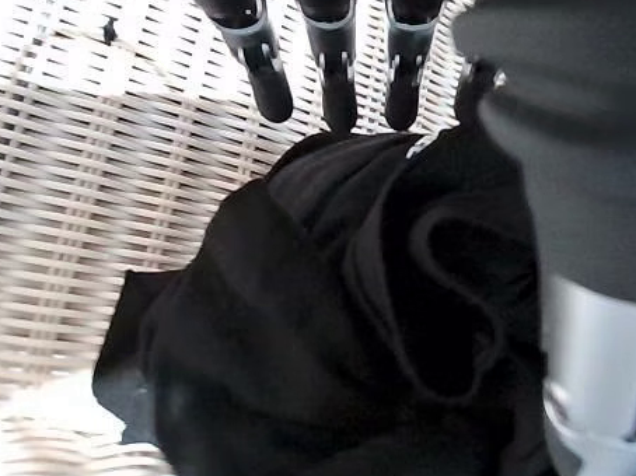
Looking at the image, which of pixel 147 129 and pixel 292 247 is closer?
pixel 292 247

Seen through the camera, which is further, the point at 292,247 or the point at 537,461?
the point at 292,247

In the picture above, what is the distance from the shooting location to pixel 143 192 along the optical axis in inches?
8.68

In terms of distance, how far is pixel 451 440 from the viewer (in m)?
0.09

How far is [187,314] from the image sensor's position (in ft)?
0.41

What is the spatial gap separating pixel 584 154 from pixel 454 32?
2.6cm

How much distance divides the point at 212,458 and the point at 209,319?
0.03 m

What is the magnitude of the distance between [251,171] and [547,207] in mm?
189

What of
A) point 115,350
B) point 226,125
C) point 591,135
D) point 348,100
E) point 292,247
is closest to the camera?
point 591,135

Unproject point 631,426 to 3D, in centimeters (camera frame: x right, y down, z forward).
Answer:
(5.1, 3.1, 6.9)

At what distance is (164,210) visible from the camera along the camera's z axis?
222 millimetres

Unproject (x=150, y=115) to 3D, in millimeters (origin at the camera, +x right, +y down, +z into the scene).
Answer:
(-83, -61, 225)

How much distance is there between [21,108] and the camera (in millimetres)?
209

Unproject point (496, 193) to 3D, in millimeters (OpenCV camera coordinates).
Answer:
(40, -10, 97)

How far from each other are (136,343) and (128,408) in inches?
1.41

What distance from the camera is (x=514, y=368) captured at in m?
0.10

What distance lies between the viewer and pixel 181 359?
12.0 cm

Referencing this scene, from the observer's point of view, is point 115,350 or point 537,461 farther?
point 115,350

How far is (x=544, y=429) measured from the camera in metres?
0.09

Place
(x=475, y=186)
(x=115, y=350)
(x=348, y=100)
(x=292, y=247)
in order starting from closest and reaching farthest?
(x=475, y=186) < (x=292, y=247) < (x=348, y=100) < (x=115, y=350)

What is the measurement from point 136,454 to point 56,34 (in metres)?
0.20

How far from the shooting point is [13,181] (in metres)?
0.20

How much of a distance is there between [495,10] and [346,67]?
0.10 meters
